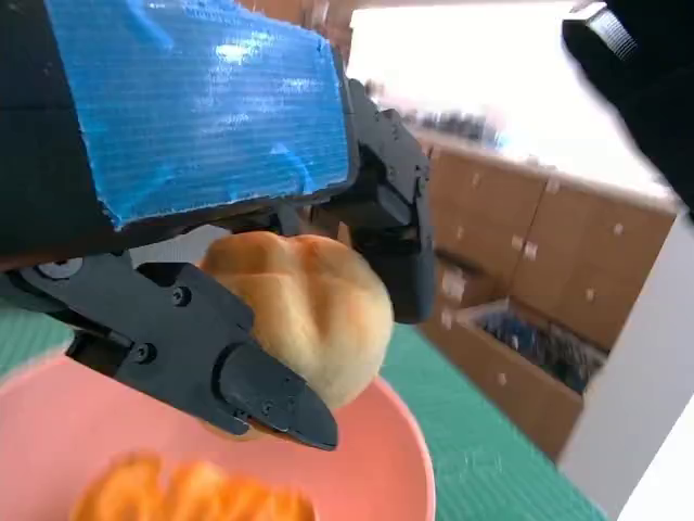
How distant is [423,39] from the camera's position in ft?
8.220

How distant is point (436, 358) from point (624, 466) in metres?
0.619

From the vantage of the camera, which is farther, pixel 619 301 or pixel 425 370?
pixel 619 301

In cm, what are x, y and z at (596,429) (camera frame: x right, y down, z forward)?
(51.2, 33.8, 85.7)

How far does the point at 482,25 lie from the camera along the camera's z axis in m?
2.164

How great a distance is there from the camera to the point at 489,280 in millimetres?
1840

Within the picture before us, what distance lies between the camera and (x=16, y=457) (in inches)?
7.13

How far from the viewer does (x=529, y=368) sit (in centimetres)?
138.3

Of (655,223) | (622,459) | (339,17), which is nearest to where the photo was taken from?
(622,459)

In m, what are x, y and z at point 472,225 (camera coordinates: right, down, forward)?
(0.586, -0.176, 1.969)

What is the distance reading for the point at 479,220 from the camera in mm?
1936

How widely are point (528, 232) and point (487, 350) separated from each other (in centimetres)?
55.2

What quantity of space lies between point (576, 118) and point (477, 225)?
1.967 feet

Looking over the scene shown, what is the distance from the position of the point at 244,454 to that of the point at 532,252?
170.2 centimetres

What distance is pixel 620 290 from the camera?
147.2 cm

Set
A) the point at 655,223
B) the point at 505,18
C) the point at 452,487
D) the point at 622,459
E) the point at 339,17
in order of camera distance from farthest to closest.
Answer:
the point at 339,17 > the point at 505,18 > the point at 655,223 > the point at 622,459 > the point at 452,487

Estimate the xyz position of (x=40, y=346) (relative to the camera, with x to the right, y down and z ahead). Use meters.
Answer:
(-0.261, 0.071, 0.361)

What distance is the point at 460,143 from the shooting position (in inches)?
83.04

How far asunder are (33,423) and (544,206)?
5.863 ft

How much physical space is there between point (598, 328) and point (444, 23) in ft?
6.001

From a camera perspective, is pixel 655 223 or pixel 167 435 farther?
pixel 655 223

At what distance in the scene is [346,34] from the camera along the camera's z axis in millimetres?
2785

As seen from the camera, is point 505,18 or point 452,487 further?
point 505,18
